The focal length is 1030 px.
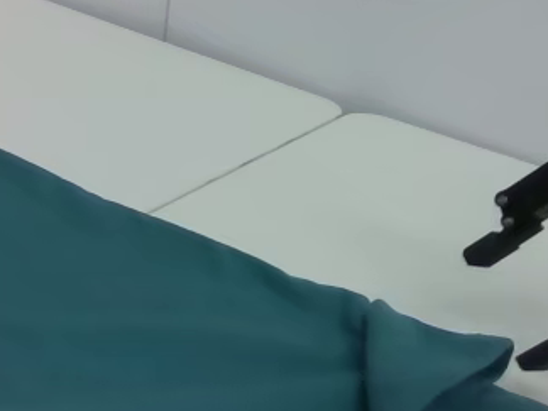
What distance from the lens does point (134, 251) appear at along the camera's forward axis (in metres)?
0.544

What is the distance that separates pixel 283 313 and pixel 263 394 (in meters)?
0.072

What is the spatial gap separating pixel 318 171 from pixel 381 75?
161 millimetres

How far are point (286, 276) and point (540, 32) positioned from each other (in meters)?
0.335

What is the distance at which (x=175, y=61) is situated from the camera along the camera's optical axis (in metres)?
0.868

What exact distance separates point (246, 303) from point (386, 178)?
0.230 metres

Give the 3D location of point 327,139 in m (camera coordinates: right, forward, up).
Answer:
(0.039, 0.765, 0.048)

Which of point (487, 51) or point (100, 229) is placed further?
point (487, 51)

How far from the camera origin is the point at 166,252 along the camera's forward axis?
1.797ft

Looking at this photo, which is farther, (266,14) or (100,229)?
(266,14)

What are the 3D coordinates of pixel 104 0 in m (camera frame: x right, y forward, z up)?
(-0.155, 0.941, 0.188)

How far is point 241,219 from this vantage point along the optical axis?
616mm

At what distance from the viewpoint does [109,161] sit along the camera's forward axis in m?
0.658

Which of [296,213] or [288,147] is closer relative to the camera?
[296,213]

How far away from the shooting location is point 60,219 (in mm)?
562

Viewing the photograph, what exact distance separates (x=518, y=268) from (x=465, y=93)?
0.729ft

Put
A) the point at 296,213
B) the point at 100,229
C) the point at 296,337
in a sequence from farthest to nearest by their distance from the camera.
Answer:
the point at 296,213
the point at 100,229
the point at 296,337

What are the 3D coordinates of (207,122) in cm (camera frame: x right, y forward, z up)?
(-4.9, 75.4, 6.1)

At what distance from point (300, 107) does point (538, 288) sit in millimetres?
282

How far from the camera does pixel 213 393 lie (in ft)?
1.454

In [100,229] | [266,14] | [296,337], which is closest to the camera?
[296,337]

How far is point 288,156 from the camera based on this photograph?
723 mm

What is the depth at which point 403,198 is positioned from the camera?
69.0 cm
